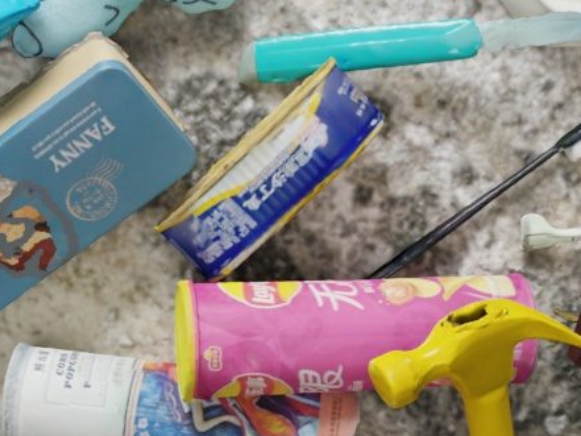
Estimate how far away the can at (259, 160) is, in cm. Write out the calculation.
Opposite edges: (184, 254), (361, 89)
Physical size across the view ~ 14.3 cm
Size in the image = sqrt((361 - 184)**2 + (254 - 89)**2) = 242 px
Focal length ~ 1210 px
Distance from the camera = focal length * physical size / size in the image = 1210 * 14.3 / 242 = 71.5 cm
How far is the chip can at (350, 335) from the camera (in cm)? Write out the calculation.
Opposite edges: (173, 312), (535, 303)
Physical size across the view ~ 21.7 cm
Size in the image = sqrt((535 - 173)**2 + (312 - 303)**2) = 362 px
Distance from the camera = focal length * physical size / size in the image = 1210 * 21.7 / 362 = 72.5 cm
